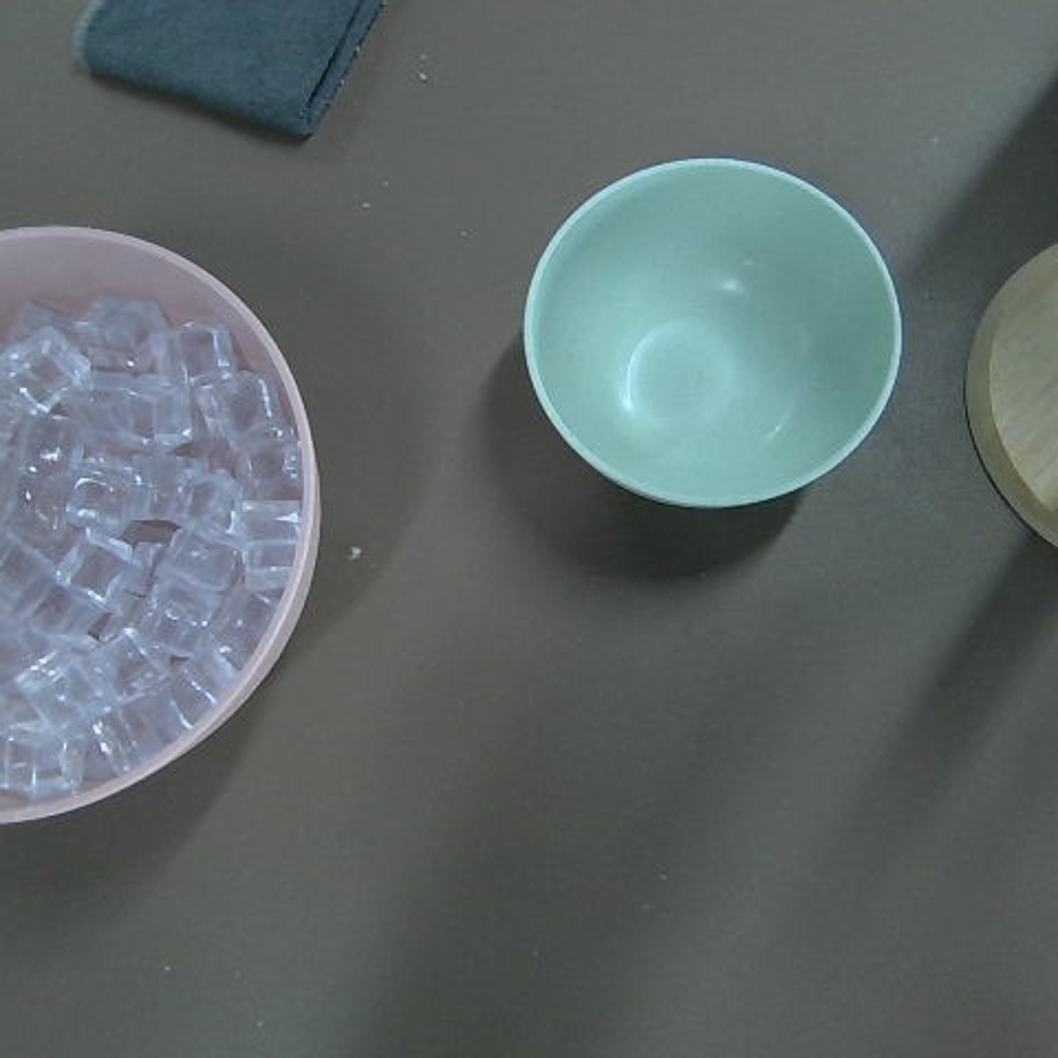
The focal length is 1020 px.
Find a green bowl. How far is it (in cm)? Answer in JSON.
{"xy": [715, 331], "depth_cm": 41.9}
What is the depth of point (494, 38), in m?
0.469
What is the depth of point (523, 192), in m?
0.450
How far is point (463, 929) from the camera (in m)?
0.381
